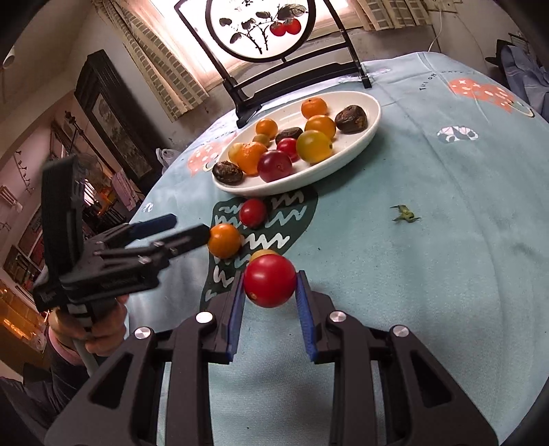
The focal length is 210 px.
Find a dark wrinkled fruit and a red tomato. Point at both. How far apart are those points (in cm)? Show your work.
Dark wrinkled fruit: pixel (351, 119), depth ~ 22.6 cm
Red tomato: pixel (269, 278), depth ~ 10.5 cm
Offset across the image ~ 18.6 cm
Depth offset = 22.6 - 10.5 = 12.1 cm
Straight-line distance = sqrt(offset across the image**2 + depth offset**2) = sqrt(18.6**2 + 12.1**2) = 22.2 cm
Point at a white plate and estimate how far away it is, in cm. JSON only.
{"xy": [311, 172], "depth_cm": 18.3}
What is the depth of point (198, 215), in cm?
30.8
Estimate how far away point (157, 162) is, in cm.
145.6
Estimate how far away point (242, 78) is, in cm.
102.8
